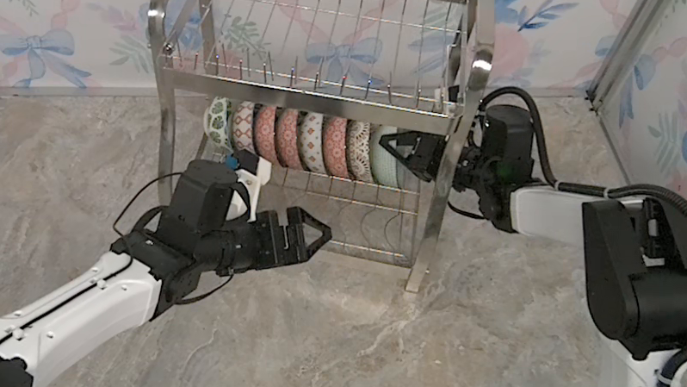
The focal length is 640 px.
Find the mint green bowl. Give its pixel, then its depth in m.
(387, 169), 0.991 m
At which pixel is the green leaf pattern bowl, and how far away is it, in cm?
(217, 146), 104.2 cm
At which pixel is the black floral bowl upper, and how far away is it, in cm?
(336, 153), 99.9 cm
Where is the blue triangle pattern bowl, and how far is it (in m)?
(243, 113), 1.027 m
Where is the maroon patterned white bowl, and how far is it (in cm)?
(359, 131), 100.6 cm
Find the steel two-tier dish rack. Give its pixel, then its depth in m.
(351, 84), 1.270 m
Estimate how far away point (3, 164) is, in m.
1.127
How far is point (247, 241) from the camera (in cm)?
74.6
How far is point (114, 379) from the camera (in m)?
0.883
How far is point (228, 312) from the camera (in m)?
0.949
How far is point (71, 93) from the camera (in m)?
1.244
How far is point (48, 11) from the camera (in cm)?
113.2
